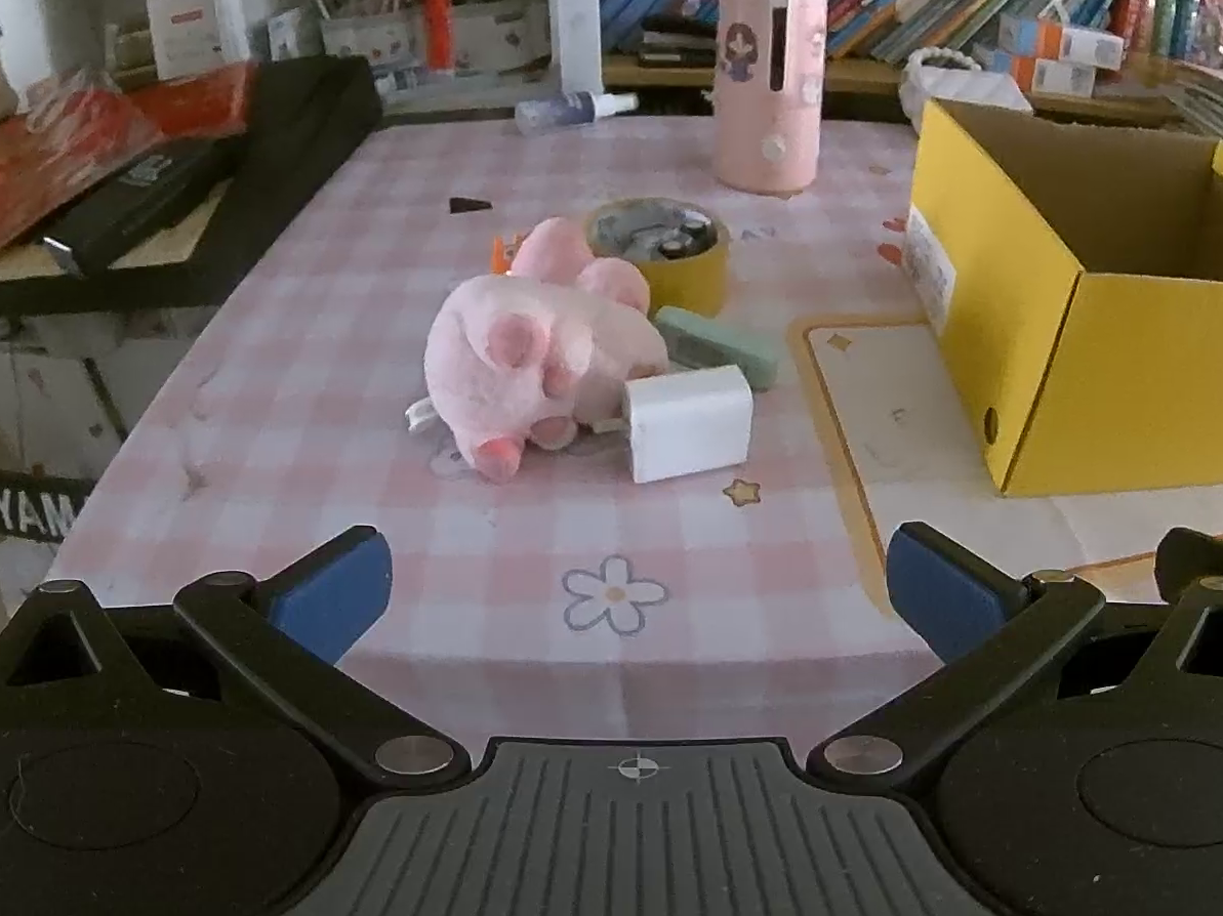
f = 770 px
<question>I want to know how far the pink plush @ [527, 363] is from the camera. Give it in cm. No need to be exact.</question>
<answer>30 centimetres from the camera.</answer>
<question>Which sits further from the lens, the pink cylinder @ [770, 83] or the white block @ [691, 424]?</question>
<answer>Probably the pink cylinder.</answer>
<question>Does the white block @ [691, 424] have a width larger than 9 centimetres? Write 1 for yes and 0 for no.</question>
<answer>0</answer>
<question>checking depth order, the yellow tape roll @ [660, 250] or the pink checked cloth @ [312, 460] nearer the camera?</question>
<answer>It's the pink checked cloth.</answer>
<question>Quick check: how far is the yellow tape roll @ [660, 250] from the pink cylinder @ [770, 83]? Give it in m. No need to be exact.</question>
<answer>Somewhere around 0.19 metres.</answer>
